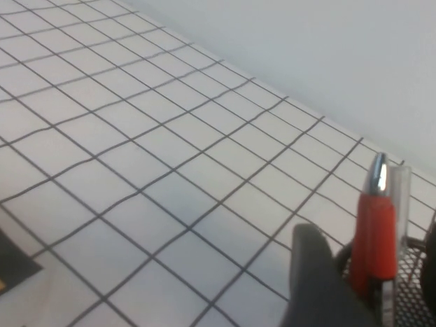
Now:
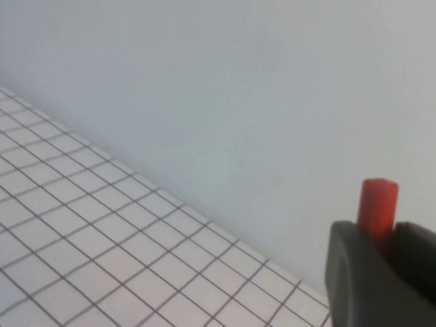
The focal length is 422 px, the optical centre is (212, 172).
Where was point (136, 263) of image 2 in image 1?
[176, 110]
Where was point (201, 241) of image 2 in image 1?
[246, 95]
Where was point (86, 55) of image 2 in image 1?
out of view
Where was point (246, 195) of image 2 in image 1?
[302, 39]
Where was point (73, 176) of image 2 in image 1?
[91, 21]
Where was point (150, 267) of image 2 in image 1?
[191, 114]
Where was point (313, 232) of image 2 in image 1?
[384, 77]
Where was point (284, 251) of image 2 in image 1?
[344, 106]
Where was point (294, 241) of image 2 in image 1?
[359, 93]
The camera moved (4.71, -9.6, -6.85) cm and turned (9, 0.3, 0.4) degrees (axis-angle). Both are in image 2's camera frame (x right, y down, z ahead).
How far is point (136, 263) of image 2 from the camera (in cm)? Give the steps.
In image 1: (176, 110)
Lens distortion: small
Without the rotation = (176, 110) rotated by (-9, -0.3, -0.4) degrees = (174, 177)
Parallax in y = 177 − 263 = -86 px
Pixels from centre = 177 − 172 = 5 px
Depth = (focal length × move down − pixels from centre × move ahead) / parallax = (422 × (-9.6) − 5 × (-6.85)) / (-86) = (-4051.2 − (-34.25)) / (-86) = -4016.95 / (-86) = 46.7 cm
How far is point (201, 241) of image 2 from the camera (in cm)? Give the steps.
In image 1: (246, 95)
Lens distortion: small
Without the rotation = (246, 95) rotated by (-9, -0.3, -0.4) degrees = (243, 162)
Parallax in y = 162 − 241 = -79 px
Pixels from centre = 162 − 172 = -10 px
Depth = (focal length × move down − pixels from centre × move ahead) / parallax = (422 × (-9.6) − (-10) × (-6.85)) / (-79) = (-4051.2 − 68.5) / (-79) = -4119.7 / (-79) = 52.1 cm
